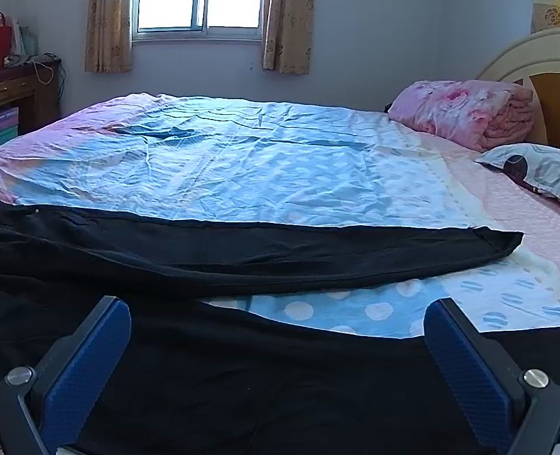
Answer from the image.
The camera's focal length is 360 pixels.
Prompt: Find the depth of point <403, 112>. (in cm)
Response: 139.4 cm

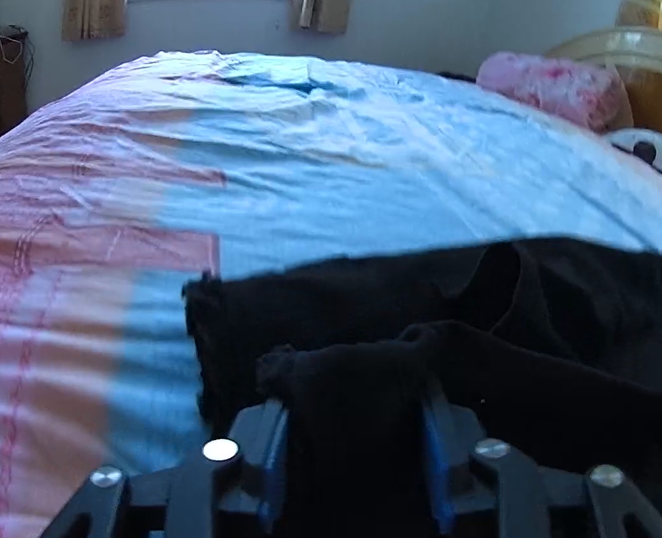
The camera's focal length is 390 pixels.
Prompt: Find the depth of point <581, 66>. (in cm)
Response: 116.4 cm

